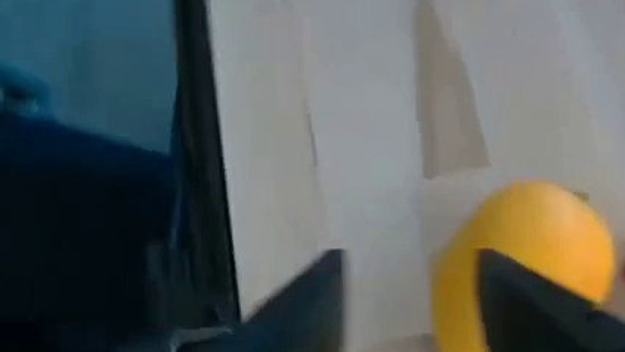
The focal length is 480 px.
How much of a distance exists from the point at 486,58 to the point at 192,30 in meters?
0.165

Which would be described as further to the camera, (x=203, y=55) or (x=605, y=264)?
(x=203, y=55)

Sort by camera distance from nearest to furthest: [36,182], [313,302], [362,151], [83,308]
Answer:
1. [313,302]
2. [362,151]
3. [83,308]
4. [36,182]

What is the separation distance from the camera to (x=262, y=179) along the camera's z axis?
0.823ft

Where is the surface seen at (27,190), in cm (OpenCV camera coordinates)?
(-16.7, 0.9, 30.5)

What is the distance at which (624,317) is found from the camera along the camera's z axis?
0.590ft

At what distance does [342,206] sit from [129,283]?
0.397ft

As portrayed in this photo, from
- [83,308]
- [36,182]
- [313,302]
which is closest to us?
[313,302]

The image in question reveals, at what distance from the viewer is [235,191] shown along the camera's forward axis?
25.4 cm

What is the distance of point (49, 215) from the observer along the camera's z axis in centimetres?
29.5

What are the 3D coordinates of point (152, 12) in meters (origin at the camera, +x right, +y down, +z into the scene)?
(-0.096, -0.099, 0.308)

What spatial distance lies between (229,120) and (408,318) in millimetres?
139

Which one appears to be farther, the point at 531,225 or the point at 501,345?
the point at 531,225

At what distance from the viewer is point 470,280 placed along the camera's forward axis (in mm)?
160

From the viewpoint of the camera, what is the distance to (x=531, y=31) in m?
0.220

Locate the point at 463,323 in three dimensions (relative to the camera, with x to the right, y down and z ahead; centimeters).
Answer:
(5.4, 5.2, 16.4)

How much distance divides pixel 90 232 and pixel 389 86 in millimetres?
182

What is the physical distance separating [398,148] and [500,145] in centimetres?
4.8

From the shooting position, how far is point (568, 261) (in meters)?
0.150

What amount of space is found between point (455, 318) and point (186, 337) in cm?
11.1

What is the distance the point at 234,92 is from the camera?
268mm

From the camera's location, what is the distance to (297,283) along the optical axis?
0.281 ft

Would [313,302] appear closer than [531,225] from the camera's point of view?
Yes
